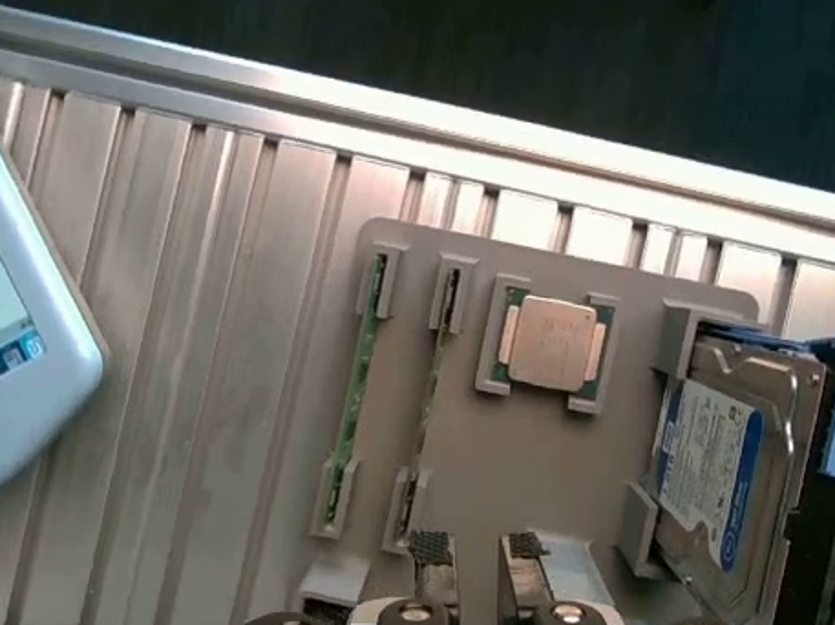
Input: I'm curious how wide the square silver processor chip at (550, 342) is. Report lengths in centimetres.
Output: Approximately 3.9 cm.
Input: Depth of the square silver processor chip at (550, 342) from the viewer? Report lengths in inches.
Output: Around 14.0 in.
